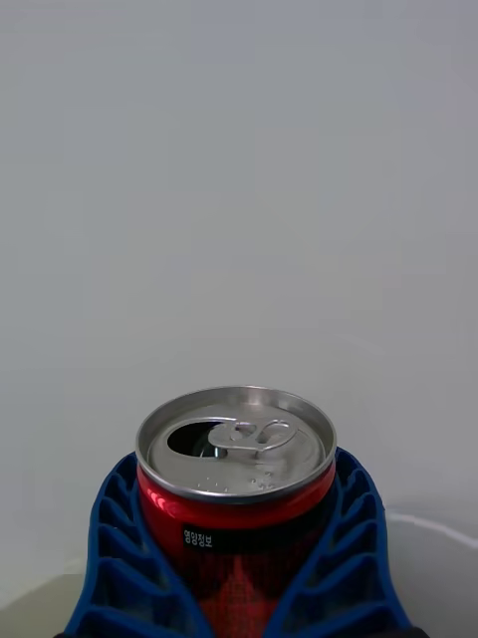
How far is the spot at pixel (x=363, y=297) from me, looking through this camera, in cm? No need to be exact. 27cm
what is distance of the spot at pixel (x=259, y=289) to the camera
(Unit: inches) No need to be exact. 11in
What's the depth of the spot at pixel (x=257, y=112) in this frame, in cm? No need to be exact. 26cm
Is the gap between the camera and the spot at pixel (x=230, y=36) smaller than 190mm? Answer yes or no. No
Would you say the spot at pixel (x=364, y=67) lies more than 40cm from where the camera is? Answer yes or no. No
